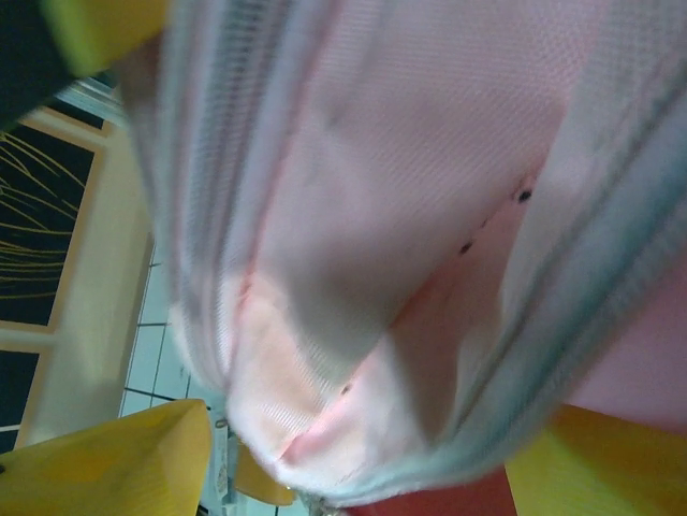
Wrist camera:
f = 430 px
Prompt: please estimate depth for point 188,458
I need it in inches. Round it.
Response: 3 in

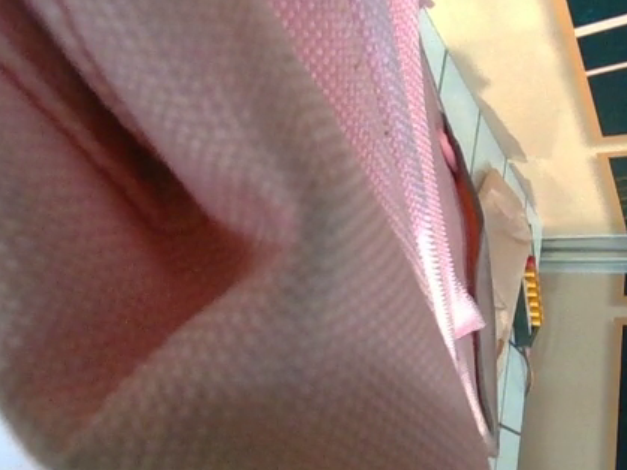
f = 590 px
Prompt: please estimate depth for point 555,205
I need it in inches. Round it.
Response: 30 in

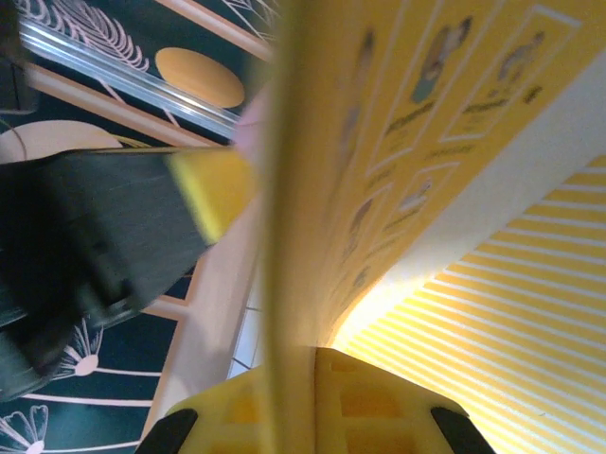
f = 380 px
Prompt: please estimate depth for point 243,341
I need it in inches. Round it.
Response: 28 in

